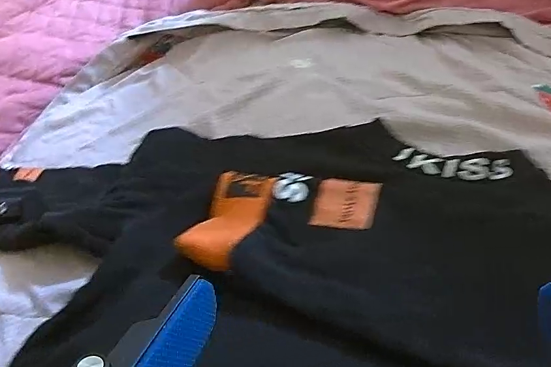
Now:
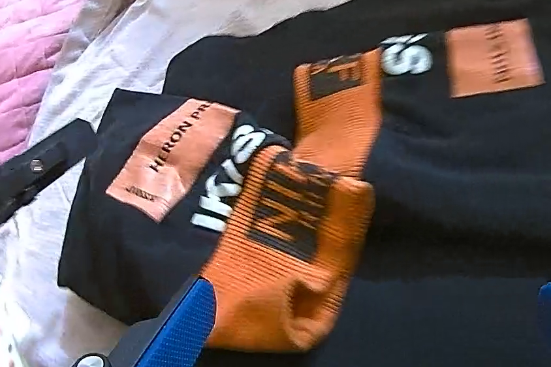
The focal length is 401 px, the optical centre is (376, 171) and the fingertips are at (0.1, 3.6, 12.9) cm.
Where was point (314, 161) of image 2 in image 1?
[209, 236]
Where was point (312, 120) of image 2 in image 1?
[219, 210]
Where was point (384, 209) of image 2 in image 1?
[238, 280]
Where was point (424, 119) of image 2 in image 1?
[284, 231]
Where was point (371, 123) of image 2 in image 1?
[250, 224]
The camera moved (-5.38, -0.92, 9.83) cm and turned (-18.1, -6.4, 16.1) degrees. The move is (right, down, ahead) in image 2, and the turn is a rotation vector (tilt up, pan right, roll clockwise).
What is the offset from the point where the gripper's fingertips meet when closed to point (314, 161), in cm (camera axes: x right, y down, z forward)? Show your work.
Match in image 1: (209, 236)
Lens distortion: too large to triangulate
Estimated depth ≈ 17.6 cm
Right of the camera = (x − centre x) × depth ÷ focal length = (314 − 376) × 17.6 ÷ 401 = -2.7 cm
Down from the camera = (y − centre y) × depth ÷ focal length = (161 − 171) × 17.6 ÷ 401 = -0.4 cm
From the fingertips = (right, down, depth) − fingertips = (-2.7, -0.4, 17.6) − (0.1, 3.6, 12.9) = (-2.8, -4.0, 4.7) cm
Between the fingers? no
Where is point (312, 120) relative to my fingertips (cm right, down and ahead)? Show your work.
Match in image 1: (219, 210)
Lens distortion: too large to triangulate
Estimated depth ≈ 20.0 cm
Right of the camera = (x − centre x) × depth ÷ focal length = (312 − 376) × 20.0 ÷ 401 = -3.2 cm
Down from the camera = (y − centre y) × depth ÷ focal length = (120 − 171) × 20.0 ÷ 401 = -2.5 cm
From the fingertips = (right, down, depth) − fingertips = (-3.2, -2.5, 20.0) − (0.1, 3.6, 12.9) = (-3.3, -6.1, 7.1) cm
Between the fingers? no
